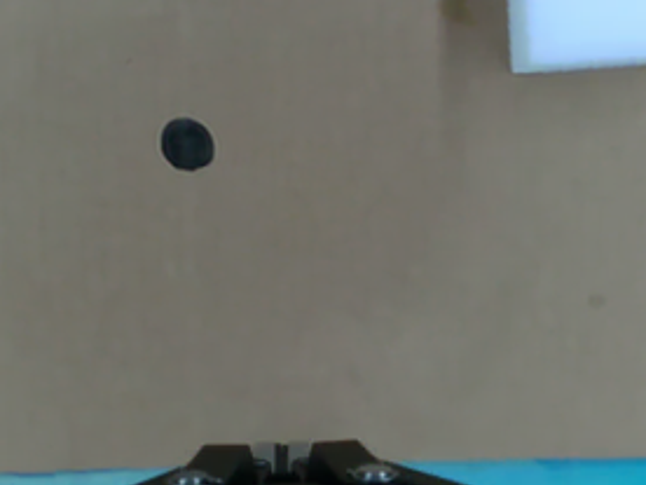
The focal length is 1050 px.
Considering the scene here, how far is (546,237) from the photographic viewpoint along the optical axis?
44.1 cm

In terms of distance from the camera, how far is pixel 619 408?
44.7 centimetres

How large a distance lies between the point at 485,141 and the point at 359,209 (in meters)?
0.059

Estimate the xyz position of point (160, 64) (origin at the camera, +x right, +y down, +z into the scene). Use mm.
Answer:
(-67, -73, 430)

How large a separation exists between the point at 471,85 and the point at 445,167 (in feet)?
0.116

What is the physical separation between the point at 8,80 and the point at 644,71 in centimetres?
26.2

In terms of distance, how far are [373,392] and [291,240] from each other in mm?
72

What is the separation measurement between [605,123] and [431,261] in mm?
91

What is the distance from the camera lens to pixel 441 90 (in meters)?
0.435

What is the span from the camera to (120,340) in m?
0.437

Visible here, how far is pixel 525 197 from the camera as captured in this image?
1.441 ft

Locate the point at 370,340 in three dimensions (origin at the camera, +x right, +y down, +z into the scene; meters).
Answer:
(0.020, 0.041, 0.441)

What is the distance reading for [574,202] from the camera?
440 millimetres

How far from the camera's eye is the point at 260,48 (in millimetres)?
431

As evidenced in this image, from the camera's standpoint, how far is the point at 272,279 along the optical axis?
1.436ft

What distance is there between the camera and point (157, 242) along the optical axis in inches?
17.12

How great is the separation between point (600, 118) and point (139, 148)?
191 mm

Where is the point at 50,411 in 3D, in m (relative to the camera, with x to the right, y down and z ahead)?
(-0.113, 0.070, 0.438)
